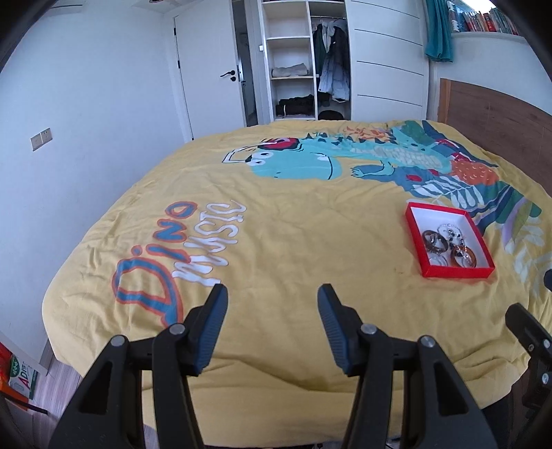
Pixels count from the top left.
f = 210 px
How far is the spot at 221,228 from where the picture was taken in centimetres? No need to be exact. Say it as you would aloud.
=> Forty-eight centimetres.
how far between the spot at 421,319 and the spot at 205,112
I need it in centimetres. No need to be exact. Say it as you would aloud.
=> Two hundred forty centimetres.
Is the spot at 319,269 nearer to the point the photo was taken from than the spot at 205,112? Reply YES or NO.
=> YES.
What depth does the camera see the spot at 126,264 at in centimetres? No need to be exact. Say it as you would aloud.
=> Forty-one centimetres.
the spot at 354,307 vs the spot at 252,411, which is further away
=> The spot at 354,307.
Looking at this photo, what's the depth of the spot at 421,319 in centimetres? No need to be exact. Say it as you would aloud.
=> Twenty-six centimetres.
